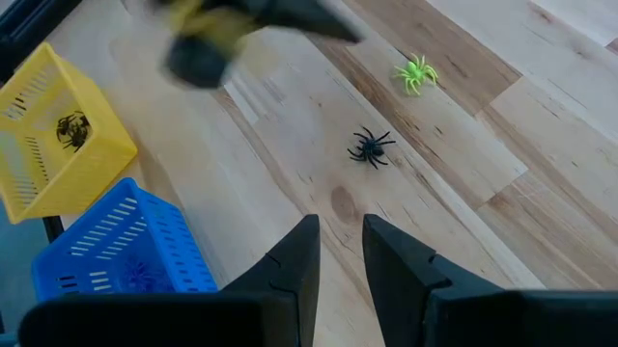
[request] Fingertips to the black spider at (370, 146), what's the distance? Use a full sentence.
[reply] Distance from the claw tips to the black spider at (370, 146) is estimated at 5.4 inches.
